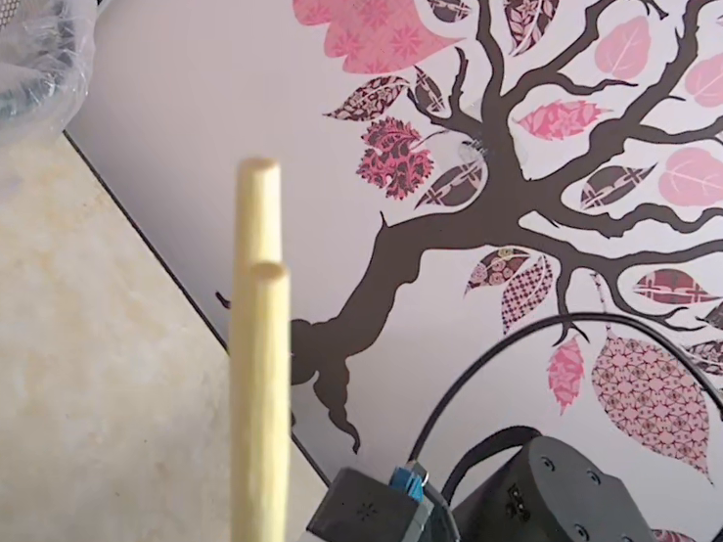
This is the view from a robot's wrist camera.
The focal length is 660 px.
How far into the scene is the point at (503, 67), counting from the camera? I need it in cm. 72.1 centimeters
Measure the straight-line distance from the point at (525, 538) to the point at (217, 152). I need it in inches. 24.6 inches
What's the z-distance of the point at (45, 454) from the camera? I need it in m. 0.472 meters
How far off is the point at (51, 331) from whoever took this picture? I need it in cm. 54.7 centimeters
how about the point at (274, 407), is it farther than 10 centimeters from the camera no
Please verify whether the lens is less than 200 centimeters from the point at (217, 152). yes
